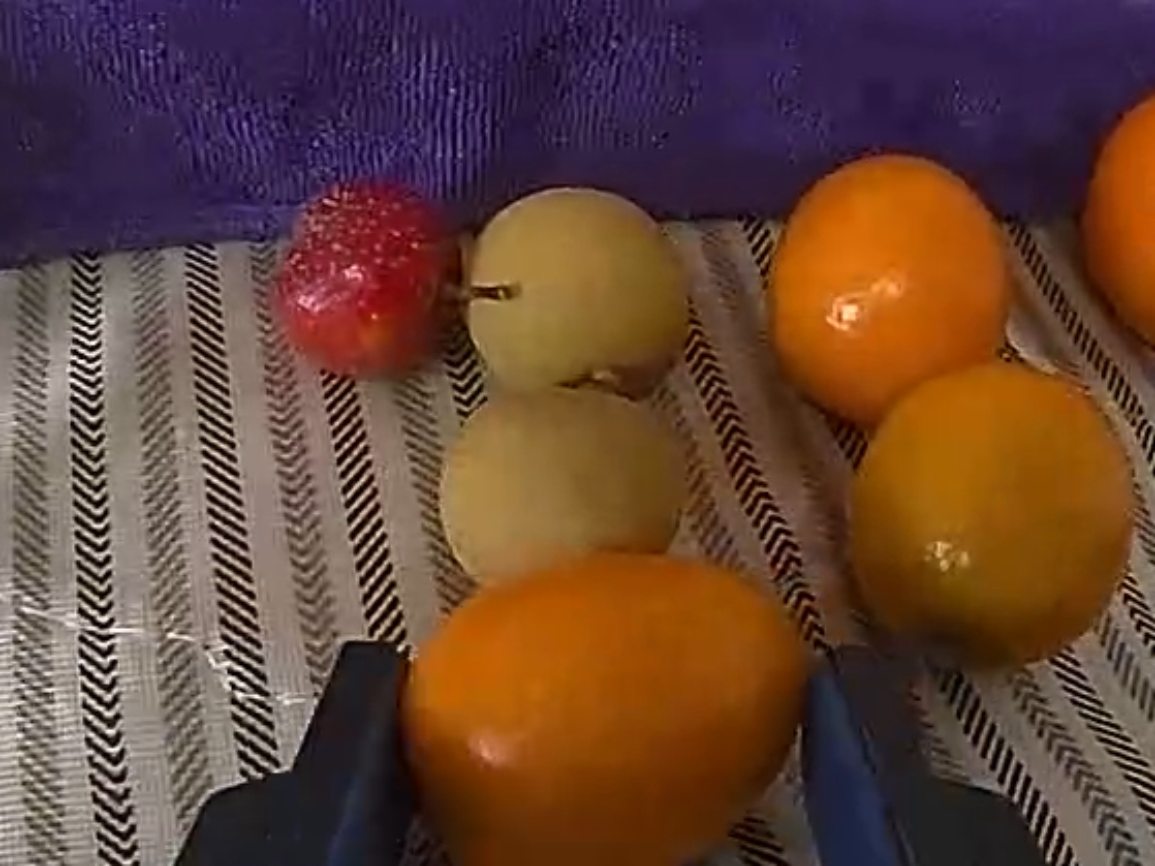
Q1. Taking min over x of the image's centre point and the red fruit seen at (372, 277), which would be picked, the object or the centre?
A1. the object

Q2. To reach the orange seen at (604, 716) starting at the red fruit seen at (372, 277), which would be the wrong way to move in the image, left or right?
A2. left

Q3. Moving your eyes downward from the top of the picture, which do you hit first: the orange seen at (604, 716) or the red fruit seen at (372, 277)?
A3. the red fruit

